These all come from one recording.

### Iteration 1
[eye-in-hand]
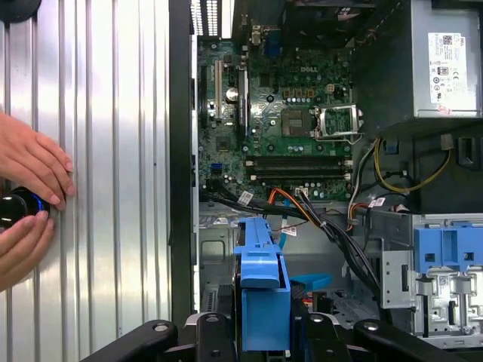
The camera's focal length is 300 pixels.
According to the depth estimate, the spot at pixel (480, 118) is 332mm from the camera.
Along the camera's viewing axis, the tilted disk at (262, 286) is 127mm out.
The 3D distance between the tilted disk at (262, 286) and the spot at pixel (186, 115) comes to 205mm.

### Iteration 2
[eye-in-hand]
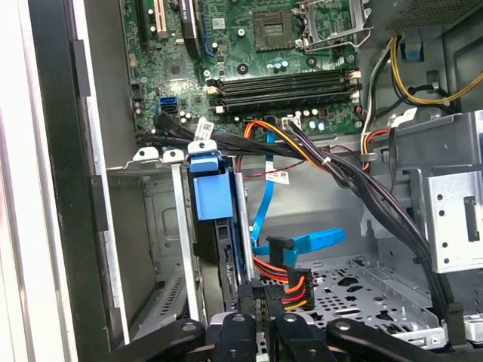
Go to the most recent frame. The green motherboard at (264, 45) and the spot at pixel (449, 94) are 217mm apart.
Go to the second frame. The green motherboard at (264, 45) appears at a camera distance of 319mm.
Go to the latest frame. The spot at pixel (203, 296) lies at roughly 187mm from the camera.
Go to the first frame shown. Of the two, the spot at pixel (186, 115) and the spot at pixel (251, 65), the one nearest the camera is the spot at pixel (186, 115).
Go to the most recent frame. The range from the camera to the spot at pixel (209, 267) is 187mm.
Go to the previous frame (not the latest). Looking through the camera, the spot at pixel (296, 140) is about 455mm away.
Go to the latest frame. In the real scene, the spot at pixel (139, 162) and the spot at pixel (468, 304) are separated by 242mm, point to point.
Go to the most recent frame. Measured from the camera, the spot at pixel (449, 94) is 335mm away.
